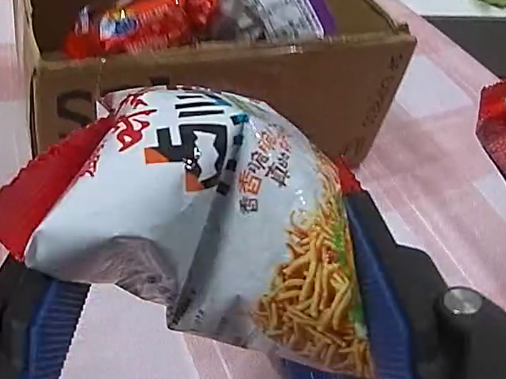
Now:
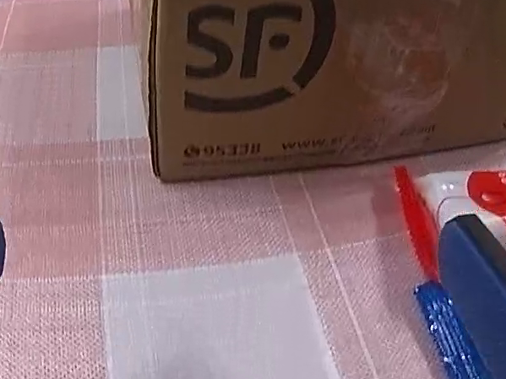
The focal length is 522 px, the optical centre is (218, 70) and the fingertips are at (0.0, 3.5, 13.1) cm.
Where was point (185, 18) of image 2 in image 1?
[54, 100]
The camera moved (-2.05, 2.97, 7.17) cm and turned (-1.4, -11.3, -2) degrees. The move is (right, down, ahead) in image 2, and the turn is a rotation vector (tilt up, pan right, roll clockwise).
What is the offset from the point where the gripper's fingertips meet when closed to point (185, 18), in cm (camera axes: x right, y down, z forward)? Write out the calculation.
In image 1: (54, 100)
Lens distortion: small
With the camera's turn undone = (54, 100) rotated by (1.4, 11.3, 2) degrees = (161, 82)
Shift in y = 82 - 18 = 64 px
Pixels from centre = 82 - 70 = 12 px
Depth = (focal length · move down - pixels from centre · move ahead) / shift = (522 · 2.97 - 12 · 7.17) / 64 = (1550.34 - 86.04) / 64 = 1464.3 / 64 = 22.9 cm
Right of the camera = (x - centre x) · depth / focal length = (185 - 218) · 22.9 / 522 = -1.4 cm
Down from the camera = (y - centre y) · depth / focal length = (18 - 70) · 22.9 / 522 = -2.3 cm
Offset = (right, down, depth) - fingertips = (-1.4, -2.3, 22.9) - (0.0, 3.5, 13.1) = (-1.4, -5.8, 9.8) cm
Between the fingers? no
